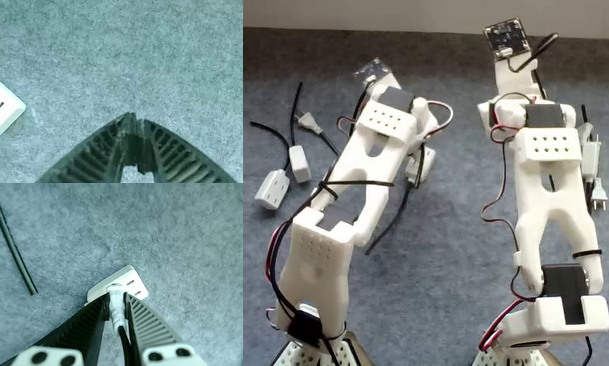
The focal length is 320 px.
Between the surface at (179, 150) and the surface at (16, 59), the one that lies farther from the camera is the surface at (16, 59).
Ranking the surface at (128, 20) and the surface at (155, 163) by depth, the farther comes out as the surface at (128, 20).
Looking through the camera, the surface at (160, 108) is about 244 mm away.
